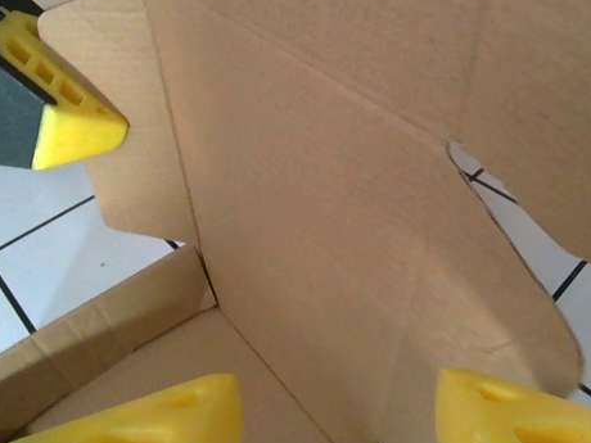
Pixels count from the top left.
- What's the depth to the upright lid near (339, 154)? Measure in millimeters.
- Around 133 mm.
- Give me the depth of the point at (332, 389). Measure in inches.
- Roughly 8.9 in from the viewpoint.
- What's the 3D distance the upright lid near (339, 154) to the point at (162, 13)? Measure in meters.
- Just about 0.098 m.
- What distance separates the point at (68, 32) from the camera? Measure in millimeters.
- About 206 mm from the camera.
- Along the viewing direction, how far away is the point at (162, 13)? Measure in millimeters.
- 184 mm from the camera.
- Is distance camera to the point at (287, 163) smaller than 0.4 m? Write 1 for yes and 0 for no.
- 1
